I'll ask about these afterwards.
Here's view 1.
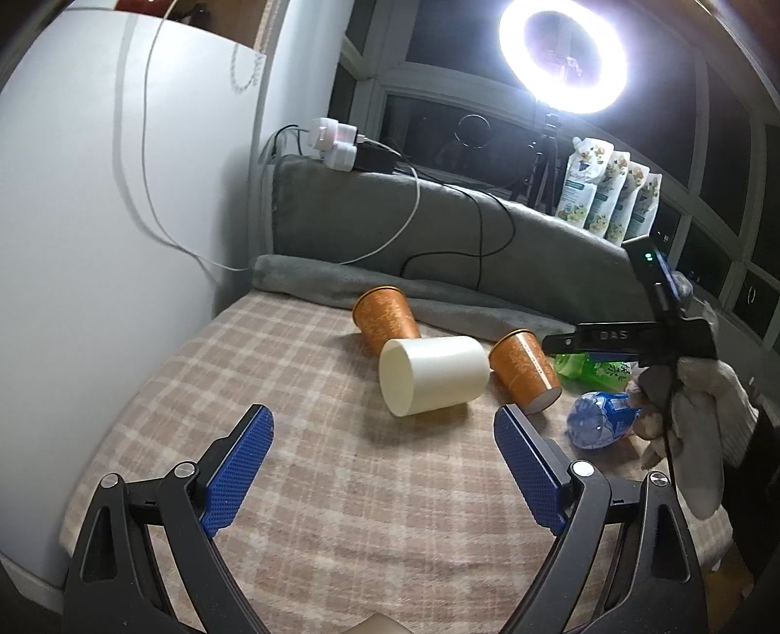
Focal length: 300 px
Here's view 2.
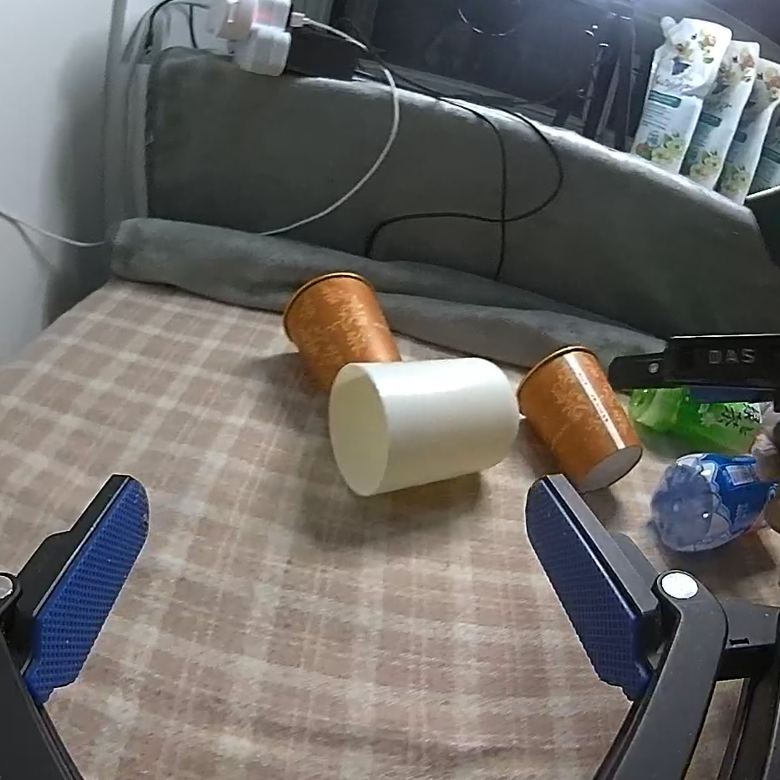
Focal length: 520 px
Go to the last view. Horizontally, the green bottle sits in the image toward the right.
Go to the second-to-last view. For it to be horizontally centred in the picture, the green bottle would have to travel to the left.
